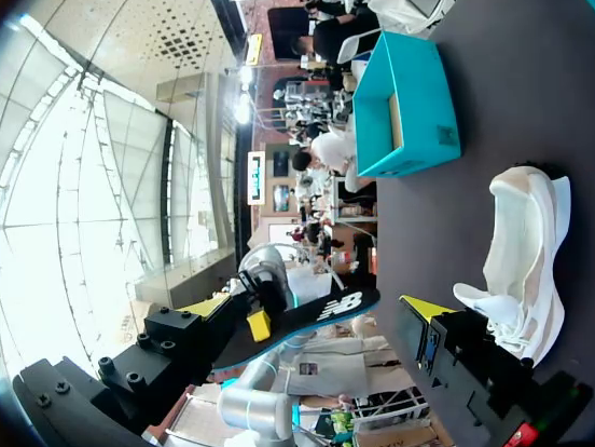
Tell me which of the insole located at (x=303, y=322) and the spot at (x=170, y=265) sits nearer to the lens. the insole located at (x=303, y=322)
